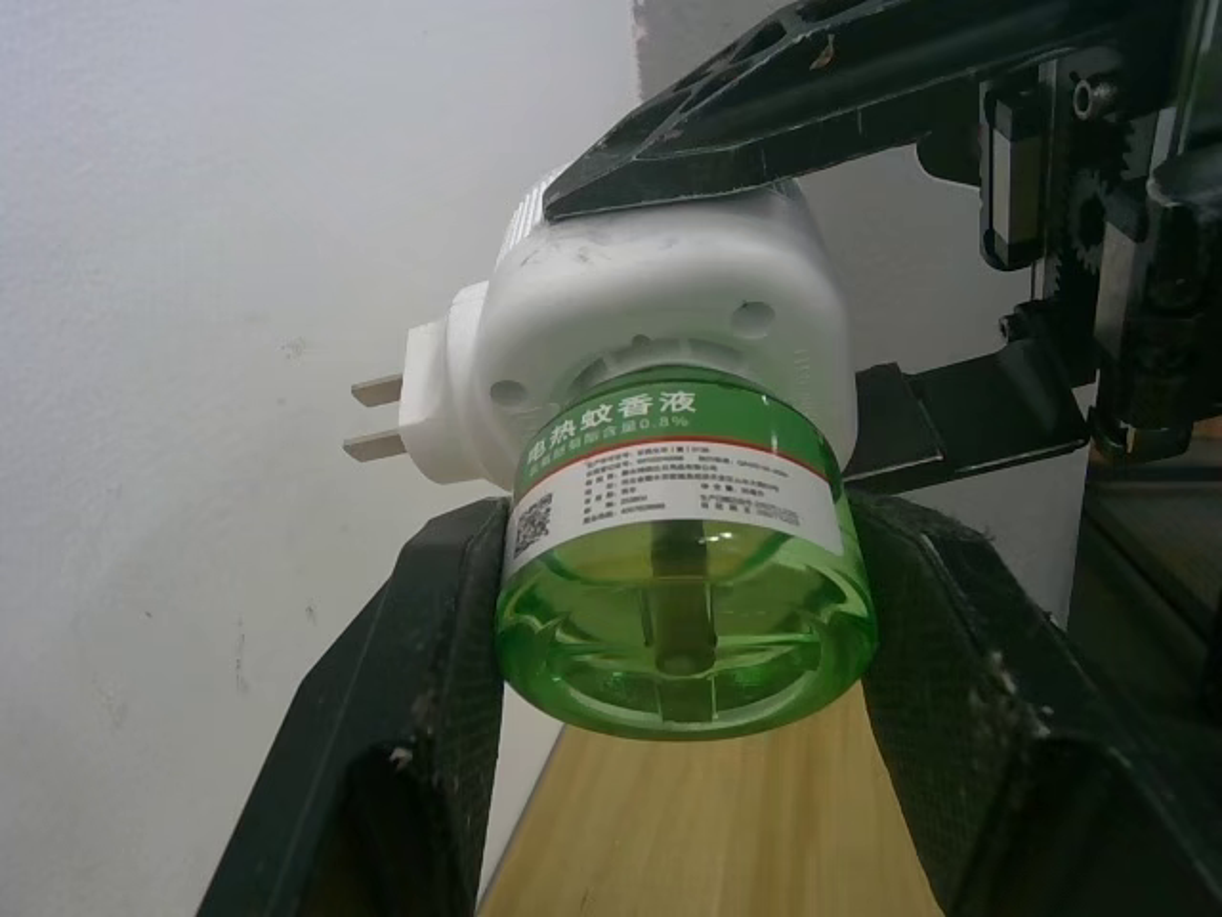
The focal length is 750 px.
will need to grip the green liquid bottle at (684, 593), how wide is it
Use millimetres.
Answer:
36 mm
How far away does the green liquid bottle at (684, 593) sit from the point where this was shot? Use millimetres.
Answer:
72 mm
